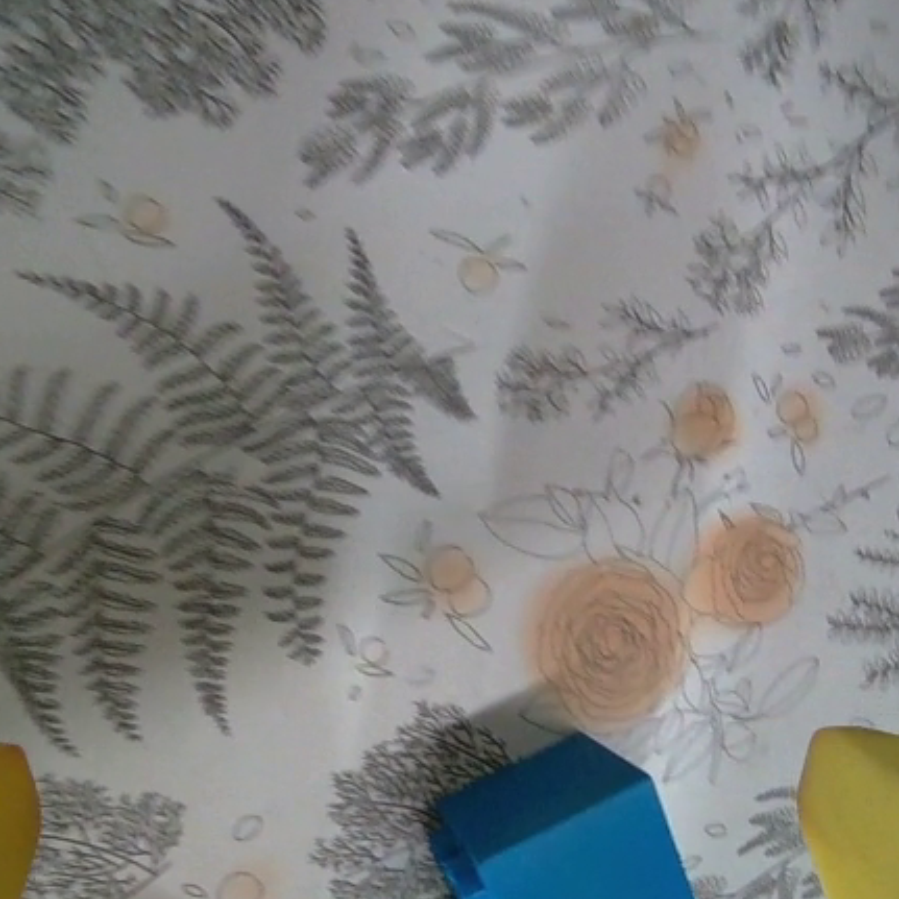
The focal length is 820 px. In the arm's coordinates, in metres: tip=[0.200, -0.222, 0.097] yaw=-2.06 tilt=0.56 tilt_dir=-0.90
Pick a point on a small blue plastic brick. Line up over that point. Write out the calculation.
Small blue plastic brick: at (553, 849)
Where the gripper would land: (318, 664)
Offset right in the picture: about 0.040 m
Offset up in the picture: about -0.033 m
Picture right, in the arm's axes = (cos(yaw), sin(yaw)) = (cos(-2.06), sin(-2.06)) = (-0.470, -0.883)
Picture up, in the arm's axes = (-sin(yaw), cos(yaw)) = (0.883, -0.470)
Move = offset right * picture right + offset up * picture up = 0.040 * (-0.470, -0.883) + (-0.033) * (0.883, -0.470) = (-0.048, -0.020) m
New position = tip + move = (0.200, -0.222) + (-0.048, -0.020) = (0.152, -0.242) m
Distance to move = sqrt((-0.048)^2 + (-0.020)^2) = 0.052 m
Lined up before moving (within 0.02 m)? 0.052 >= 0.02, so no
